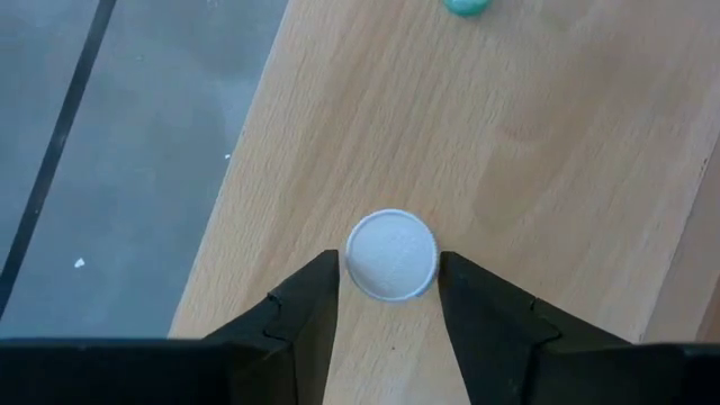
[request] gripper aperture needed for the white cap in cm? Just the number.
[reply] 2.5
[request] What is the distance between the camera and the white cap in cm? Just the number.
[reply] 10.1
